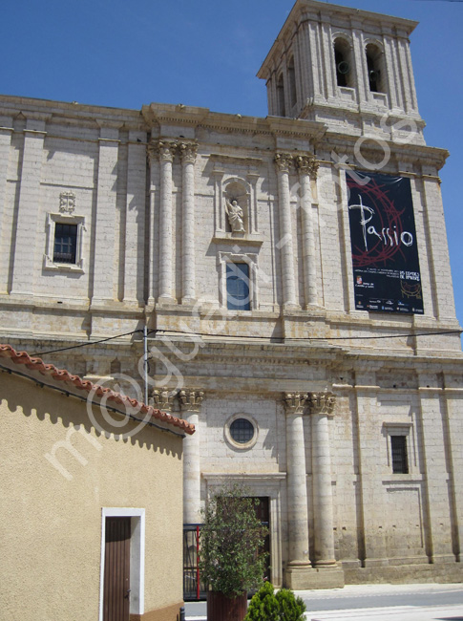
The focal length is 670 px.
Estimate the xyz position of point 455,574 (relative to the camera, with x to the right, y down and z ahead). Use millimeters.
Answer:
(8046, 9467, 24188)

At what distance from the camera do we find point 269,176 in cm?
2700

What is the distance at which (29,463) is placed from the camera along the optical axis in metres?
9.29

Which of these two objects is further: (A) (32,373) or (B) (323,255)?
(B) (323,255)

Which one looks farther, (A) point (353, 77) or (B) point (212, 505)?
(A) point (353, 77)

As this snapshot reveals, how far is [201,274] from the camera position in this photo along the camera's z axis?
980 inches

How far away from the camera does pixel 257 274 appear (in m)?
25.4

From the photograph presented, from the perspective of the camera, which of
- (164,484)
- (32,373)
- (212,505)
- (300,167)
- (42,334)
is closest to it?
(32,373)

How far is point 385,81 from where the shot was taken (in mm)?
30750

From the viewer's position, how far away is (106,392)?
11336 millimetres

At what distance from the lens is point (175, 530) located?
13.6 m

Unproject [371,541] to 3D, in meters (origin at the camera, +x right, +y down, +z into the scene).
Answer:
(4.90, 8.05, 23.55)

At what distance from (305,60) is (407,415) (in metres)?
16.1

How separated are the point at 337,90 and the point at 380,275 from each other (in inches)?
346

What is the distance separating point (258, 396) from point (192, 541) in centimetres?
714

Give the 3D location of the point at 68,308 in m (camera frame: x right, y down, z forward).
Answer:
(-5.65, -0.08, 23.33)

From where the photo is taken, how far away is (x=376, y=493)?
24.1m

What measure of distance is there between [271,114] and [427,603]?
23891mm

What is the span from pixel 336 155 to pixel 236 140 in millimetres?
4347

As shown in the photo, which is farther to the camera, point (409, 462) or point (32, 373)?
point (409, 462)

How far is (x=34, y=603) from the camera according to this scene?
29.7ft

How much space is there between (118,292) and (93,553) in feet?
47.7

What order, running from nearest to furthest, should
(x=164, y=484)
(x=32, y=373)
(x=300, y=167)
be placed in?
(x=32, y=373)
(x=164, y=484)
(x=300, y=167)
